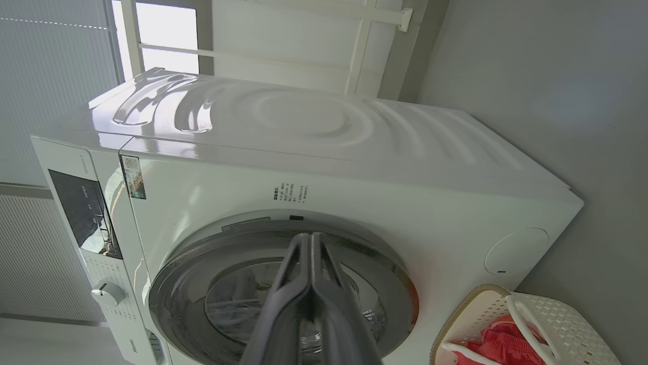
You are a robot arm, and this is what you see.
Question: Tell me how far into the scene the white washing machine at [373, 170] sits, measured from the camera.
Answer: From the viewpoint of this photo, the white washing machine at [373, 170] is 43.8cm away.

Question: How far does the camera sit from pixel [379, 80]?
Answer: The camera is separated from pixel [379, 80] by 128.9cm.

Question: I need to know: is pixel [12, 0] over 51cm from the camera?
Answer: Yes

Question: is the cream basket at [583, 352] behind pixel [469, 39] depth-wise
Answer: No

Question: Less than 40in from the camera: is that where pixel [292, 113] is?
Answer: Yes

